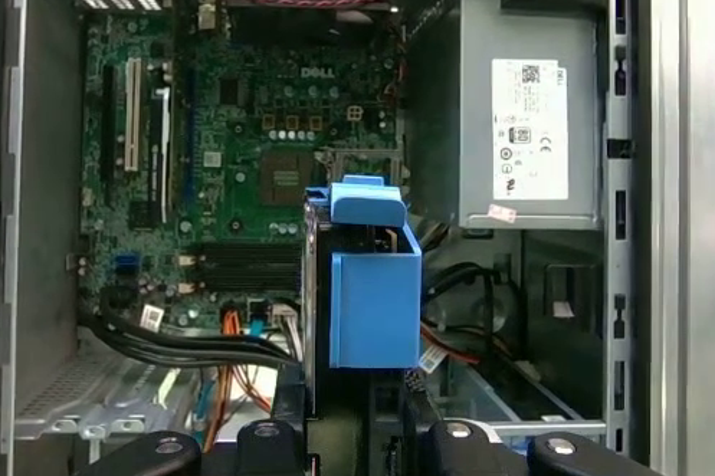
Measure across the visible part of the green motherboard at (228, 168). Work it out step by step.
Physical size ≈ 24.5 cm
Endpoints: (84, 163), (402, 175)
Size in the image = √((402 - 84)² + (175 - 163)²) = 318 px
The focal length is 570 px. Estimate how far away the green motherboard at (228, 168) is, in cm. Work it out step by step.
Depth = focal length × physical size / size in the image = 570 × 24.5 / 318 = 43.9 cm
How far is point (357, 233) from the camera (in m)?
0.127
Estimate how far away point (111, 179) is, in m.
0.437
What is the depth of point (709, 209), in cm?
48.4
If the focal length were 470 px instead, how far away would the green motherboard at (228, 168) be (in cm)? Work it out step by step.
Depth = focal length × physical size / size in the image = 470 × 24.5 / 318 = 36.2 cm
